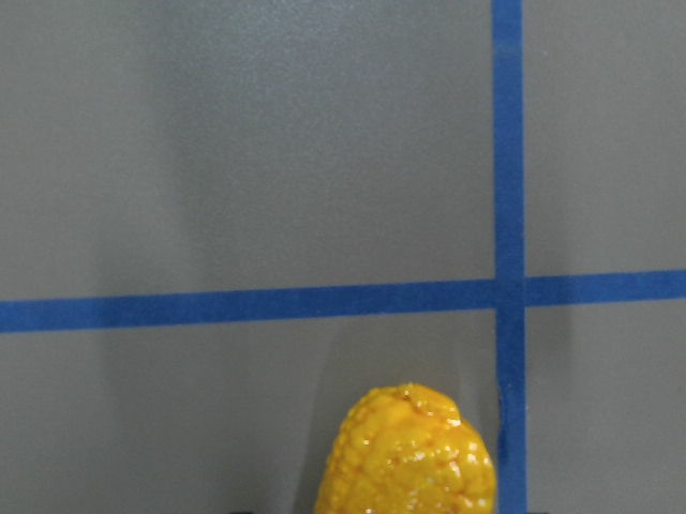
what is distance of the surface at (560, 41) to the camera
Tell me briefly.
The surface at (560, 41) sits about 6.4 inches away.
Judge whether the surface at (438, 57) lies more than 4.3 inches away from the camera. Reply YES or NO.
YES.
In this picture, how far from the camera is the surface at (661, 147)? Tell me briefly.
6.6 inches from the camera.
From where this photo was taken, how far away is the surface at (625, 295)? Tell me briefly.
6.7 inches from the camera.
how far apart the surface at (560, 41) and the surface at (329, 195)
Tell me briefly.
Best guess: 3.6 inches.
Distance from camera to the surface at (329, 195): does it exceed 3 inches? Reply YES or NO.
YES.
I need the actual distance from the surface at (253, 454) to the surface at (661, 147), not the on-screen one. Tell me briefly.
Estimated: 6.8 inches.
